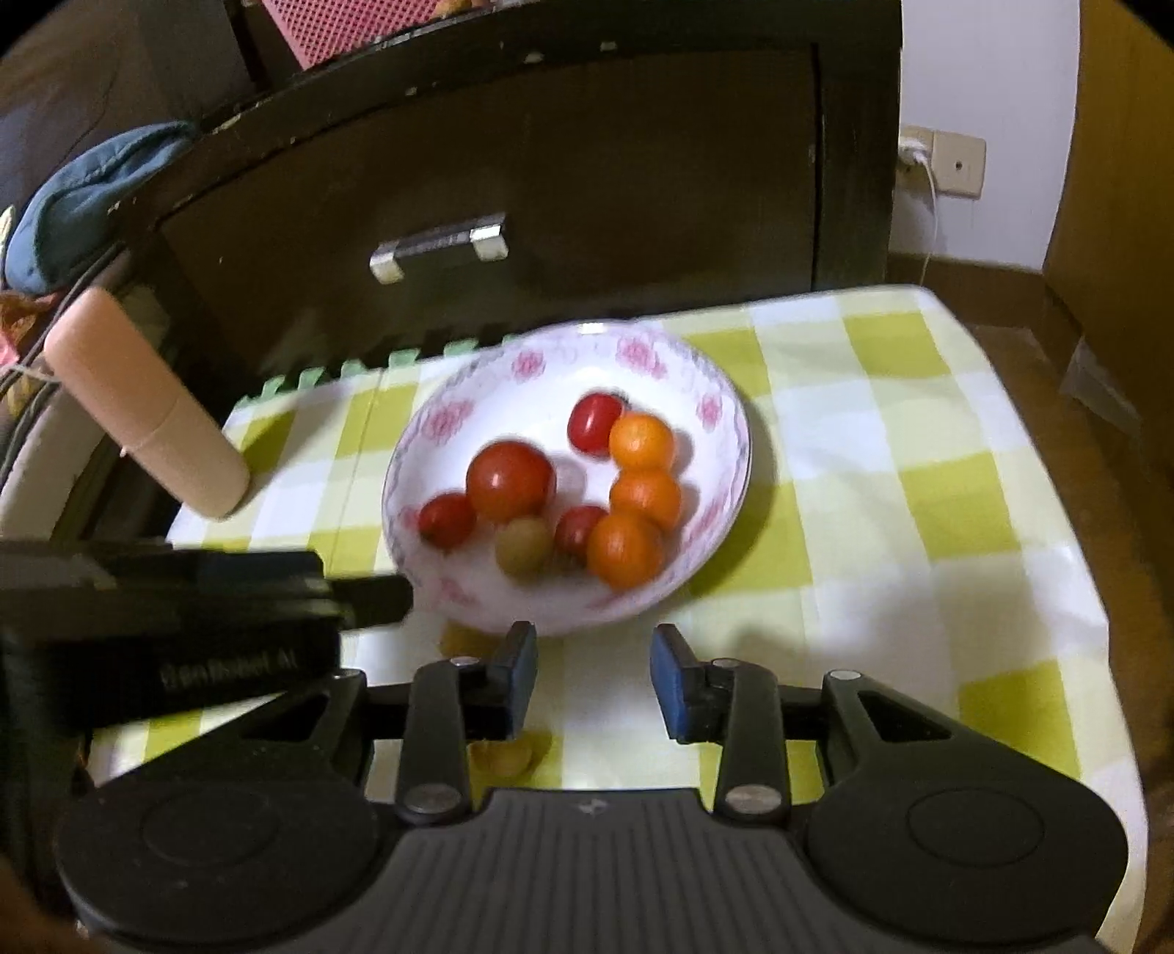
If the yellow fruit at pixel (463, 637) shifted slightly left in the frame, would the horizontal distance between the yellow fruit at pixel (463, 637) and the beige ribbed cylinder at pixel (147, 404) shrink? Yes
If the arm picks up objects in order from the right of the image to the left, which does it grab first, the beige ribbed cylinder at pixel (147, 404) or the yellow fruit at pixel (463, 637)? The yellow fruit
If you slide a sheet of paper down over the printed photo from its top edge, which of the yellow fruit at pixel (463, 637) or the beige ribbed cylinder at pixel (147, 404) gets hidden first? The beige ribbed cylinder
